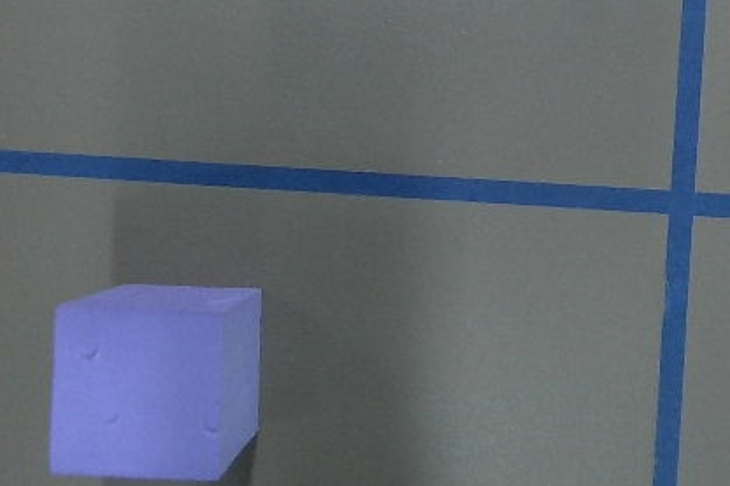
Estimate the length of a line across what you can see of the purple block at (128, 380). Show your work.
Actual span ≈ 7.9 cm
Endpoints: (52, 378), (258, 385)
Apparent span = √((258 − 52)² + (385 − 378)²) = 206 px
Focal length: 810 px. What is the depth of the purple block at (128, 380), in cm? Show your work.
Distance = focal length × actual span ÷ apparent span = 810 × 7.9 ÷ 206 = 31.1 cm
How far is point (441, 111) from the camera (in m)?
0.346
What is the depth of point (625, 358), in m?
0.343
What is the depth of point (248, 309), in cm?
32.4
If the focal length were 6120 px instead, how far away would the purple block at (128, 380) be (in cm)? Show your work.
Distance = focal length × actual span ÷ apparent span = 6120 × 7.9 ÷ 206 = 234.7 cm
